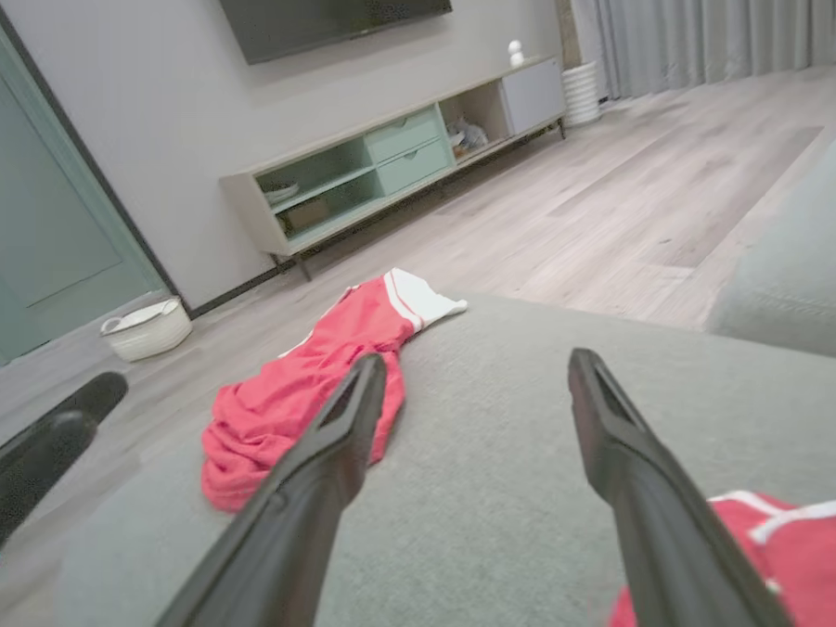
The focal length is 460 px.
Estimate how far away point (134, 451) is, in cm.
126.3
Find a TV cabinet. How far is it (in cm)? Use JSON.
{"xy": [395, 163], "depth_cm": 221.8}
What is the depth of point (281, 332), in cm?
166.9
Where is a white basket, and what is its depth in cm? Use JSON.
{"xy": [147, 329], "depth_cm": 181.3}
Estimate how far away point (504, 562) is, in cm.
23.5
